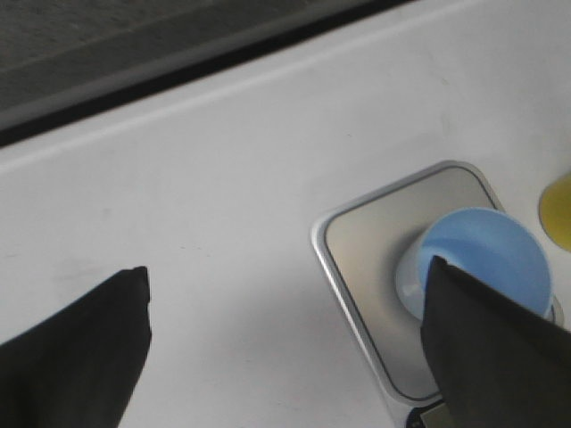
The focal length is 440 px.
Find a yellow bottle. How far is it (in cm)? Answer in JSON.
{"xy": [556, 198], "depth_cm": 35.6}
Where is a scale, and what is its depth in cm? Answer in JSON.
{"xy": [361, 238], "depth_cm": 32.5}
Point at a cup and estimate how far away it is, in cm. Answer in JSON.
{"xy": [480, 241], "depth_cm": 26.8}
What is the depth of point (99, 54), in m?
0.30
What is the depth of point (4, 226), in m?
0.35
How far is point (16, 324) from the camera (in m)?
0.34
